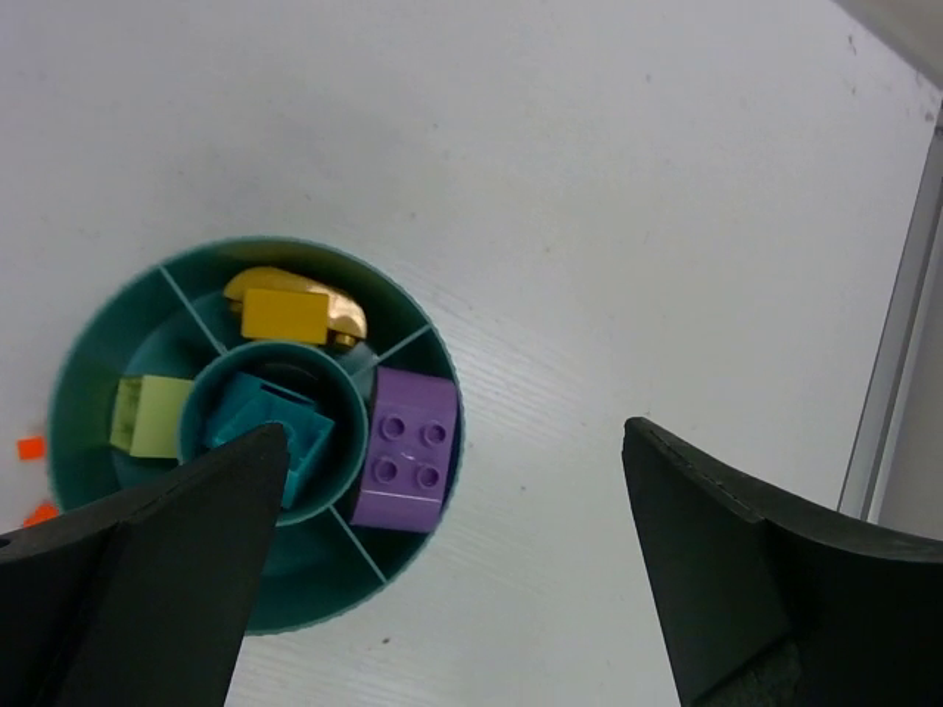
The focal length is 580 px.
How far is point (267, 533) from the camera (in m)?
0.134
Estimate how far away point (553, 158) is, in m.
0.374
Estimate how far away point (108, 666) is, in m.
0.077
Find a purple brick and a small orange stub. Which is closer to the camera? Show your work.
Purple brick: pixel (404, 477), depth ≈ 21.7 cm
Small orange stub: pixel (31, 448), depth ≈ 26.1 cm
Comparison: 21.7 < 26.1
Answer: purple brick
